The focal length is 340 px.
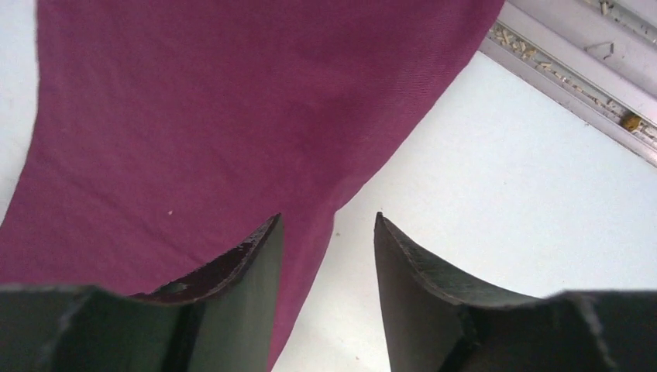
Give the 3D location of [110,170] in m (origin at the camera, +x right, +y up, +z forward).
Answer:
(-0.187, 0.014, 0.281)

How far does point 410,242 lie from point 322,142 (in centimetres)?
11.3

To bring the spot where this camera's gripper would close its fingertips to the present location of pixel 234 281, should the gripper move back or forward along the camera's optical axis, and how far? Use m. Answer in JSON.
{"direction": "back", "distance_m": 0.070}

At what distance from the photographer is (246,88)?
0.701 ft

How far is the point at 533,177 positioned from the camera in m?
0.178

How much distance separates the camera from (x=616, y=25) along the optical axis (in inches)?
6.00

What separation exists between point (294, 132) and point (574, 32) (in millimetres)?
156

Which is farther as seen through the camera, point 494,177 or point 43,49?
point 43,49

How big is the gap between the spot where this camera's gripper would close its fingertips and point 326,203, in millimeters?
77

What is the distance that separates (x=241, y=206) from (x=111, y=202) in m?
0.131

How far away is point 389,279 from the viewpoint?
11.9 centimetres

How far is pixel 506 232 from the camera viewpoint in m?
0.194

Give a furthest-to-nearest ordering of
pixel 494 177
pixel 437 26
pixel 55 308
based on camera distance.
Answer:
pixel 494 177, pixel 437 26, pixel 55 308

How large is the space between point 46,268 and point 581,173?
16.68 inches

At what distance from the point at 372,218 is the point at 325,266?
0.184 feet

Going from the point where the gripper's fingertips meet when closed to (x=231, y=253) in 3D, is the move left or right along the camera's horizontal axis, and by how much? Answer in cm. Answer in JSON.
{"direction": "left", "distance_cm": 2.9}

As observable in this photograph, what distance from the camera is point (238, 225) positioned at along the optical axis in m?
0.261

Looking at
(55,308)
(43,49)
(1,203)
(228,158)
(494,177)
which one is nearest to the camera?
(55,308)

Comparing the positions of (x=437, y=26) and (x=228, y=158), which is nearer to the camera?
(x=437, y=26)

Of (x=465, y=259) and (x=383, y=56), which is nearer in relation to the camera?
(x=383, y=56)

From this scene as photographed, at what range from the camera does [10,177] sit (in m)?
0.350

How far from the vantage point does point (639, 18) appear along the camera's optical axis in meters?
0.150

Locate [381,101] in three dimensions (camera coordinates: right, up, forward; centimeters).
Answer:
(2.8, 4.7, 18.7)

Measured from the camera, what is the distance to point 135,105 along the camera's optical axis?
0.248m

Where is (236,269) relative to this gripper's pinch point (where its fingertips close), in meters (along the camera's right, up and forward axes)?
(-0.023, -0.005, -0.062)

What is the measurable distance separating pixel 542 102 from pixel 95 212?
351 mm

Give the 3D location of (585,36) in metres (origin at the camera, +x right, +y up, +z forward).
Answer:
(0.121, 0.072, 0.158)
